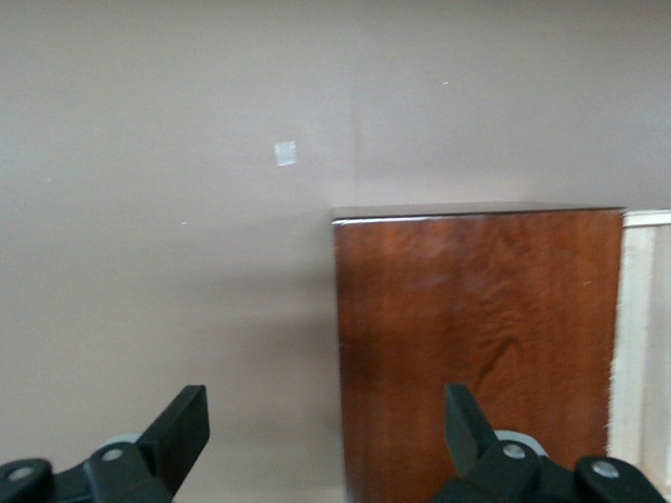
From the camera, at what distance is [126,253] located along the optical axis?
21.73 inches

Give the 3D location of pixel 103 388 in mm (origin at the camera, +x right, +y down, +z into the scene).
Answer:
(-339, 191, 580)

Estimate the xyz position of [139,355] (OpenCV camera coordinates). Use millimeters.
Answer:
(-283, 142, 575)

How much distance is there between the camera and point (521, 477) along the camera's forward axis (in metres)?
0.095

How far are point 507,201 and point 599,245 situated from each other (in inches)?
8.33

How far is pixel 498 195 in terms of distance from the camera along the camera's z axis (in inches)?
21.87

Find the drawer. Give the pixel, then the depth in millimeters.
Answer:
(642, 347), 469 millimeters

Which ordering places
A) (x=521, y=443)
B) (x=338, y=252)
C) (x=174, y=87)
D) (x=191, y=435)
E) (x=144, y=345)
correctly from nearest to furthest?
(x=521, y=443)
(x=191, y=435)
(x=338, y=252)
(x=174, y=87)
(x=144, y=345)

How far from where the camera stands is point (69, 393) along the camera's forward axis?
1.902ft

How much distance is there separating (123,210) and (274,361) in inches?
11.51

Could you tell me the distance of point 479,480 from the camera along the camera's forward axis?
93 millimetres

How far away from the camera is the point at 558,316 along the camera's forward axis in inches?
14.35

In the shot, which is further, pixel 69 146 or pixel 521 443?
pixel 69 146

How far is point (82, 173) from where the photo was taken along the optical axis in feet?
1.752

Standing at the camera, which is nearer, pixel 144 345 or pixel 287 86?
pixel 287 86

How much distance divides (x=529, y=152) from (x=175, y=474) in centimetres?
56.4

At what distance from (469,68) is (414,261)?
0.324m

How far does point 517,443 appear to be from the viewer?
0.114 m
